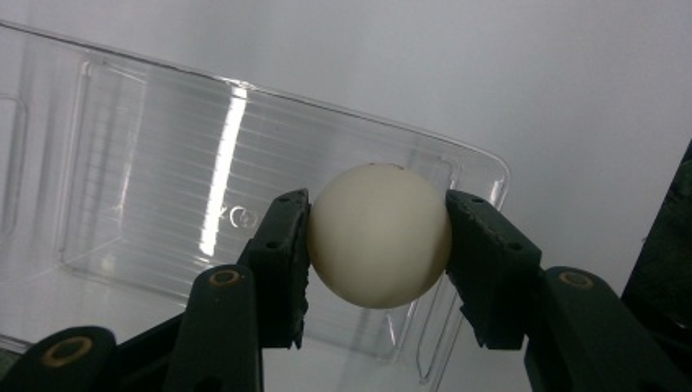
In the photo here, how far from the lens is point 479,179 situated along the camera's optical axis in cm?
23.2

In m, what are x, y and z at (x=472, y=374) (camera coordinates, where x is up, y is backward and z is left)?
(-0.129, -0.255, -0.091)

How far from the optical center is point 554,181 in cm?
22.8

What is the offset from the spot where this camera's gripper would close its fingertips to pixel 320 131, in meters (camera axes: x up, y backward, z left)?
(0.049, -0.117, 0.026)

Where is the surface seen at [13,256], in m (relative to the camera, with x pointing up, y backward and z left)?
(-0.045, -0.260, 0.245)

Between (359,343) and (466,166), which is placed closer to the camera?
(466,166)

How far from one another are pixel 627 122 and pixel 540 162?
5.7 cm

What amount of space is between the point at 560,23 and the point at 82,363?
0.880 ft

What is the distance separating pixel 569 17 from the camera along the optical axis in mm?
214

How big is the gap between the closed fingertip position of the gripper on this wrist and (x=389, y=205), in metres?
0.036

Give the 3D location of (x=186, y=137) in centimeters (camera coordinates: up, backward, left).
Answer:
(3.9, -23.6, 10.6)

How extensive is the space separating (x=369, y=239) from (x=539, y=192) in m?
0.195

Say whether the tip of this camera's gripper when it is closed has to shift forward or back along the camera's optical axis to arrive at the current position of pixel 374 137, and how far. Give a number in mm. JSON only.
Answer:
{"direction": "forward", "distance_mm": 116}

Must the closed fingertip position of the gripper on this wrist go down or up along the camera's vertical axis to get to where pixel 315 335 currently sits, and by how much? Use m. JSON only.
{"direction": "down", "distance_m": 0.093}

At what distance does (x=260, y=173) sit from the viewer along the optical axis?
0.778 feet

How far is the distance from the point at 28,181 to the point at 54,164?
0.025 metres

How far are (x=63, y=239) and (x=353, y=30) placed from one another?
0.827 ft

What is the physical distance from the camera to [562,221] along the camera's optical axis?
0.231 metres

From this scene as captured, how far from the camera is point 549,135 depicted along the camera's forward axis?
0.736 feet

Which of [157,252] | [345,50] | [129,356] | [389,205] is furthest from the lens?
[157,252]

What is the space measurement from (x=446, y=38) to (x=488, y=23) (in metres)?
0.027

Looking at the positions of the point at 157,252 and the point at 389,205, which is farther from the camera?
the point at 157,252

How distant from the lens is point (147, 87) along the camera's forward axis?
0.232 meters

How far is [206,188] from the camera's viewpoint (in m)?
0.241

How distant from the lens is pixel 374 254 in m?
0.076

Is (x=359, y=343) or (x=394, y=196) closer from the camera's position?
(x=394, y=196)

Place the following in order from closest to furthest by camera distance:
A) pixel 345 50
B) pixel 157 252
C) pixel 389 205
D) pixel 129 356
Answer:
pixel 129 356 → pixel 389 205 → pixel 345 50 → pixel 157 252
